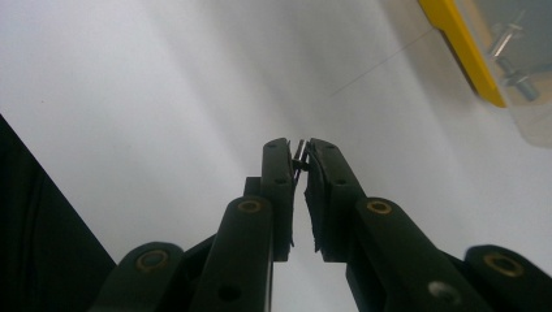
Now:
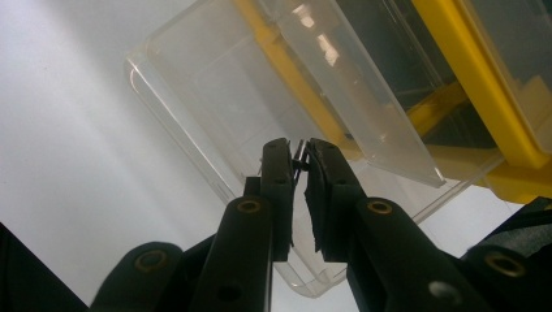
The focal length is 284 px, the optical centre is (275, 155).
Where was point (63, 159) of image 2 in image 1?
[118, 78]
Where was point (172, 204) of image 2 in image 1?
[253, 156]
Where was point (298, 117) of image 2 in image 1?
[433, 52]
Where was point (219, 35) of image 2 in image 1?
out of view
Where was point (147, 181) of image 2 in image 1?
[224, 120]
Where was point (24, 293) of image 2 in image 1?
[52, 253]
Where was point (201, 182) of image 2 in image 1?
[293, 129]
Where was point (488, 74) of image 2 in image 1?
moved
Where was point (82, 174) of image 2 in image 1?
[141, 102]
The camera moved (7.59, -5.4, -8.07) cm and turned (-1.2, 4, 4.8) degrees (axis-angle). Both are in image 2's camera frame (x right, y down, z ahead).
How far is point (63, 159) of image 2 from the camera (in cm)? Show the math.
In image 1: (118, 78)
Lens distortion: small
Corrected for the turn = (118, 78) rotated by (1.2, -4, -4.8) degrees = (83, 83)
Parallax in y = 83 - 159 = -76 px
Pixels from centre = 83 - 155 = -72 px
Depth = (focal length * move down - pixels from centre * move ahead) / parallax = (284 * (-5.4) - (-72) * (-8.07)) / (-76) = (-1533.6 - 581.04) / (-76) = -2114.64 / (-76) = 27.8 cm
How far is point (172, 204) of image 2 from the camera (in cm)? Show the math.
In image 1: (253, 156)
Lens distortion: small
Corrected for the turn = (253, 156) rotated by (1.2, -4, -4.8) degrees = (233, 153)
Parallax in x = 233 - 172 = 61 px
Pixels from centre = 233 - 275 = -42 px
Depth = (focal length * move right - pixels from centre * move ahead) / parallax = (284 * 7.59 - (-42) * (-8.07)) / 61 = (2155.56 - 338.94) / 61 = 1816.62 / 61 = 29.8 cm
